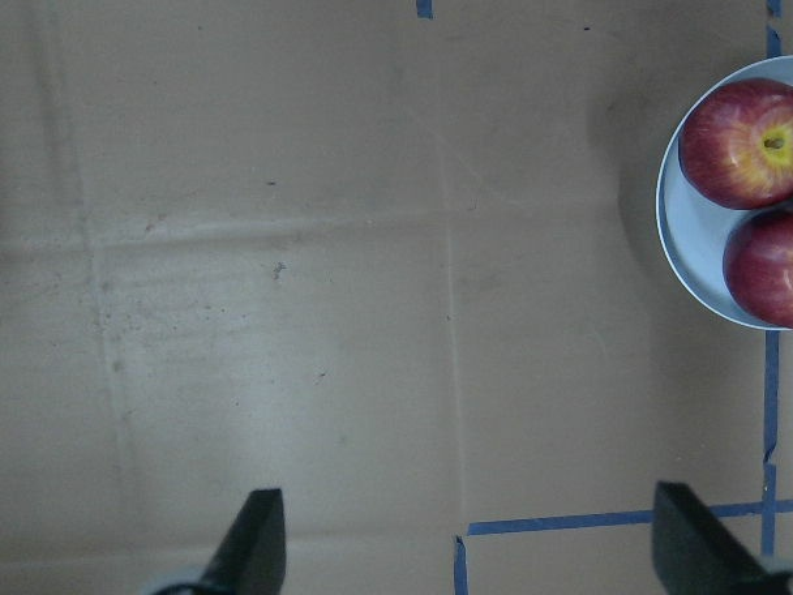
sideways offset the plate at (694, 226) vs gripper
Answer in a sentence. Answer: Compared with the fingertips, the plate at (694, 226) sits off to the side by 17.7 cm to the right.
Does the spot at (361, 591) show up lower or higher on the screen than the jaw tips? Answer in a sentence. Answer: The spot at (361, 591) is lower in the frame.
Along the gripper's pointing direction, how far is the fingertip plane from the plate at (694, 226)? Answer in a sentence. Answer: Moving straight along its axis, the tool tip reaches the level of the plate at (694, 226) after 26.9 cm.
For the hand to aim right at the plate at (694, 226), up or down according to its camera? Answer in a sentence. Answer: Aiming the end effector at the plate at (694, 226) requires, in the camera image, a move up.
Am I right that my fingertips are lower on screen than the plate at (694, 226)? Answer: Yes.
